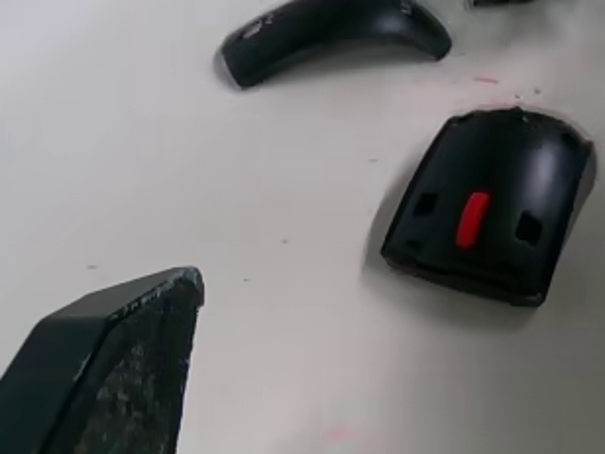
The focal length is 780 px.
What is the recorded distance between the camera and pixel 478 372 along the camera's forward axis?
227 mm

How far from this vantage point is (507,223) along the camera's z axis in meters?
0.245

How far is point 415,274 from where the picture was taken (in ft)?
0.841

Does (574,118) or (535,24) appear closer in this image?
(574,118)

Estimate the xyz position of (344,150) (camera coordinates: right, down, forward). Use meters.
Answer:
(0.018, -0.032, 0.321)

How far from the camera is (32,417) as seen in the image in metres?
0.065

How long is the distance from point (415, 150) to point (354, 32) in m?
0.080

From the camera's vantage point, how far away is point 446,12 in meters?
0.407

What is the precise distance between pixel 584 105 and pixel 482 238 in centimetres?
12.8

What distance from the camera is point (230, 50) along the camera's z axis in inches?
14.73

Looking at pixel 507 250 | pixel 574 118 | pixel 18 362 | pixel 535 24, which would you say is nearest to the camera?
pixel 18 362

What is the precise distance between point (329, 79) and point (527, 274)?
166 mm

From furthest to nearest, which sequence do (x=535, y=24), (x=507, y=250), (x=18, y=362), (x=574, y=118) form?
(x=535, y=24) > (x=574, y=118) > (x=507, y=250) > (x=18, y=362)

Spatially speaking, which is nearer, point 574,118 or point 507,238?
point 507,238

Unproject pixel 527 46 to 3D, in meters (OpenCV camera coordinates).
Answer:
(0.113, -0.091, 0.375)

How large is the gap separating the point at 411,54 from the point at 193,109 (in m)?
0.111

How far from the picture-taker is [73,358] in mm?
71

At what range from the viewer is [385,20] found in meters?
0.363

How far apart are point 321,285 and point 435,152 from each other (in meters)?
0.065

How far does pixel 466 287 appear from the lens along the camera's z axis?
24.6cm

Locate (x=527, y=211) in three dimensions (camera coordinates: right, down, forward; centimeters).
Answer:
(7.5, -0.5, 24.9)

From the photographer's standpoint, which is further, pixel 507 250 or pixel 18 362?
pixel 507 250

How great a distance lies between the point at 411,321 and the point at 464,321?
1.7 centimetres
